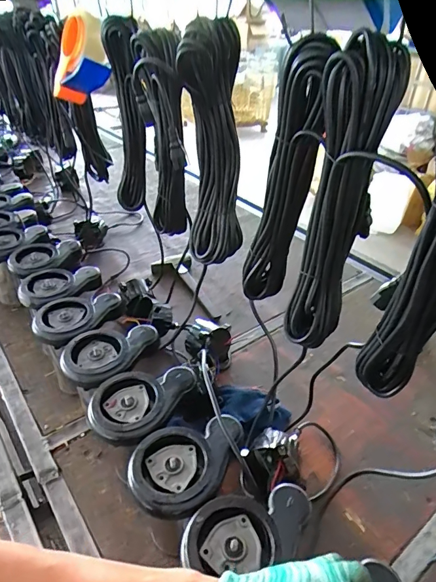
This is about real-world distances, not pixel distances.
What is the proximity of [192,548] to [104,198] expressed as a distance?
1.427 m

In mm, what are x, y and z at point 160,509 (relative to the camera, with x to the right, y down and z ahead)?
(-70, 267, 501)

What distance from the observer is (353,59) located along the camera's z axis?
37.0cm

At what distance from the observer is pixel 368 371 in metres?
0.487

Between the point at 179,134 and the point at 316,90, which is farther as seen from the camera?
the point at 179,134

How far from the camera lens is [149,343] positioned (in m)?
0.736

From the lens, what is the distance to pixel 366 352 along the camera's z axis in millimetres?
486

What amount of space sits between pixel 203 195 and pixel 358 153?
289 mm

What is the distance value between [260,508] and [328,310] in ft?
0.840

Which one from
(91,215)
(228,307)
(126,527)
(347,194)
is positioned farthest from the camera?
(91,215)

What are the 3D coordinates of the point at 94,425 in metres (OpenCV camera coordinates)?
(-0.181, 0.197, 0.601)

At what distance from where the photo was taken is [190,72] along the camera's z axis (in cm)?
53.5

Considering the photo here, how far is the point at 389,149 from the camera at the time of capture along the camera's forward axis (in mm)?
1103

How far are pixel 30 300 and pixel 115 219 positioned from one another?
2.556 feet

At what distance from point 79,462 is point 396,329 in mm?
589

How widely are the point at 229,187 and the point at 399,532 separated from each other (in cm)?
60.4

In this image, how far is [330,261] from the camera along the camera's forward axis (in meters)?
0.491

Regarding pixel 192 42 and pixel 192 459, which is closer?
pixel 192 42

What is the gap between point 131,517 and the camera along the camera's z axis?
665mm

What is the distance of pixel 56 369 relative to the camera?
0.888 m

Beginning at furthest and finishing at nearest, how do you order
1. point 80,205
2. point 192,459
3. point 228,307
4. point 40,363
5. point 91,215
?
point 80,205 → point 91,215 → point 228,307 → point 40,363 → point 192,459

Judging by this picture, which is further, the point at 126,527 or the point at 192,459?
the point at 126,527

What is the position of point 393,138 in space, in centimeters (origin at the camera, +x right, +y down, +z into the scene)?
(46.6, -40.4, 108.4)
